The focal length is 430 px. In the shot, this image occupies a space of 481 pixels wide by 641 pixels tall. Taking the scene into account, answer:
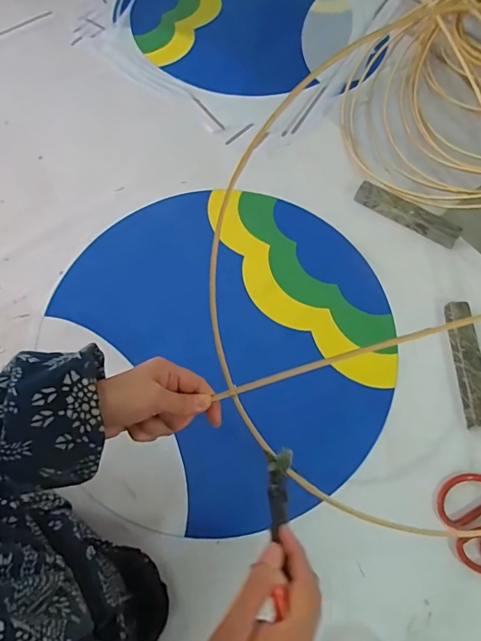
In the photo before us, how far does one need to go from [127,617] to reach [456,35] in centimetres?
105.3

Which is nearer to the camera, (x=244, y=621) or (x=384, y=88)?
(x=244, y=621)

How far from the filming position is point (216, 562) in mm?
524

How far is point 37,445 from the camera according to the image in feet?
1.201

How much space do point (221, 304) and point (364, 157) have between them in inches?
15.16

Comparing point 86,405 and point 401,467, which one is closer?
point 86,405

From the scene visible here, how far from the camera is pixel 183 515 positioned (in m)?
0.547

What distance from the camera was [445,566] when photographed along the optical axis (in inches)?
20.69

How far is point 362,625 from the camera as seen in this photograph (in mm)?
508

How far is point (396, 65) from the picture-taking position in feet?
2.687

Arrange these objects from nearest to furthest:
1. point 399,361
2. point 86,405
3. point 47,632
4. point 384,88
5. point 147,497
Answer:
point 47,632 < point 86,405 < point 147,497 < point 399,361 < point 384,88

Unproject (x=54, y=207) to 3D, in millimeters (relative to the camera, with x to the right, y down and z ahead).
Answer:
(-300, -190, 716)

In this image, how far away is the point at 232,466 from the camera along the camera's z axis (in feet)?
1.832

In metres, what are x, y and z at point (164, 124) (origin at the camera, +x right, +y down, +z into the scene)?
(-0.137, -0.366, 0.782)

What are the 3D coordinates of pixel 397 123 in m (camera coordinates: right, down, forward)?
(0.304, -0.383, 0.784)

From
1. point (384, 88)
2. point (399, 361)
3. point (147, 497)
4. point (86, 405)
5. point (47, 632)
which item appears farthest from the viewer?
point (384, 88)

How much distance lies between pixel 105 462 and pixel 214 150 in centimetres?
52.8

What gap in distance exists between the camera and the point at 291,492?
55.2 centimetres

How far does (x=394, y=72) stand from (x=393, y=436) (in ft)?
2.309

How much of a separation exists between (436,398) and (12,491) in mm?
505

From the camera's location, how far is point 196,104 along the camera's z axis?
0.794m

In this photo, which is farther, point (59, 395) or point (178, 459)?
point (178, 459)

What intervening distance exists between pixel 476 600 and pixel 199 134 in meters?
0.787
